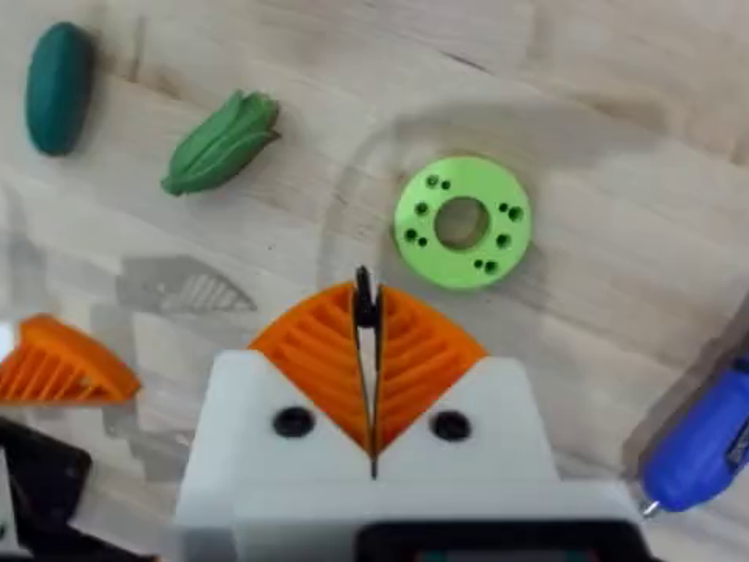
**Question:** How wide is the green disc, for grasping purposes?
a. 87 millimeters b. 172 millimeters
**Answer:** a.

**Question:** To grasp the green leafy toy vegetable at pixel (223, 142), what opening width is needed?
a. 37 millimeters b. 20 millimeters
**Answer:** a.

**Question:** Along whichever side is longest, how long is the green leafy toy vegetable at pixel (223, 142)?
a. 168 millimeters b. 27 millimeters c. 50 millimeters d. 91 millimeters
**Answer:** d.

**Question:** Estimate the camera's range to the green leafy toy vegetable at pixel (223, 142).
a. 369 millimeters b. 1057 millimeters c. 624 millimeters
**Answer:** a.

